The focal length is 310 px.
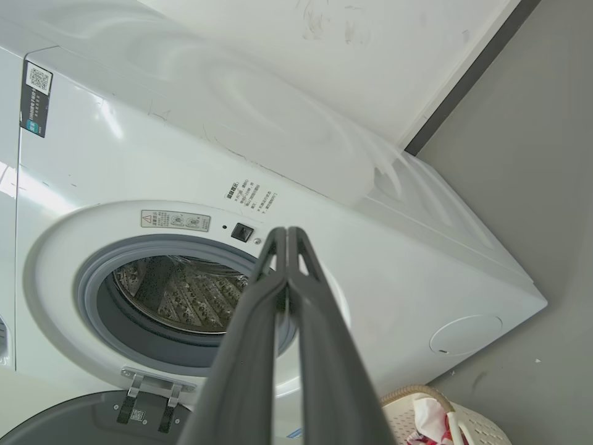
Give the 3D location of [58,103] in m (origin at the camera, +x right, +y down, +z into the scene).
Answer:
(-0.216, -0.108, 0.261)

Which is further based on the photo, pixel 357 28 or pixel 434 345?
pixel 357 28

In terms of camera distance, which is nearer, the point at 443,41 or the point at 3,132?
the point at 3,132

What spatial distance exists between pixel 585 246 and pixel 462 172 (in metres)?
0.35

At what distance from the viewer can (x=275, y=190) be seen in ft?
1.06

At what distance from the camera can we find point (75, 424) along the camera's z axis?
48.5cm

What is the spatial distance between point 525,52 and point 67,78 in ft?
3.08

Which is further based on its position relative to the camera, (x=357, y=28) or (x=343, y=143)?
(x=357, y=28)

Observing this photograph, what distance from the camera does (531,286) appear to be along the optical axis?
1.604ft

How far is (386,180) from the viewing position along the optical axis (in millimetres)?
518

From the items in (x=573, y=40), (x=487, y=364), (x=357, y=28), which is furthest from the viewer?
(x=357, y=28)

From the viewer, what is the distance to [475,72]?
83.3 cm

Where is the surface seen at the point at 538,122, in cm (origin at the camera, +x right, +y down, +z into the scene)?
(50.0, -20.7, 63.0)

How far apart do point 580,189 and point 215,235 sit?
595mm

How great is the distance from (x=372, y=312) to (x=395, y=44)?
2.317ft

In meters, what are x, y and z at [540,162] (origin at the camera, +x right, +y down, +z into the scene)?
(0.473, -0.117, 0.596)

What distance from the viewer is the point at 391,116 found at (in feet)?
2.98

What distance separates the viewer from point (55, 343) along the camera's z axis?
0.49 meters

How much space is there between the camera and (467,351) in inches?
21.08

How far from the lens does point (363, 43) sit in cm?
79.4

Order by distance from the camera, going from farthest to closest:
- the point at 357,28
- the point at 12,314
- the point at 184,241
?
the point at 357,28 → the point at 12,314 → the point at 184,241

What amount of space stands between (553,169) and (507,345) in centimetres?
33.1

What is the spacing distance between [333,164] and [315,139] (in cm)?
7.7
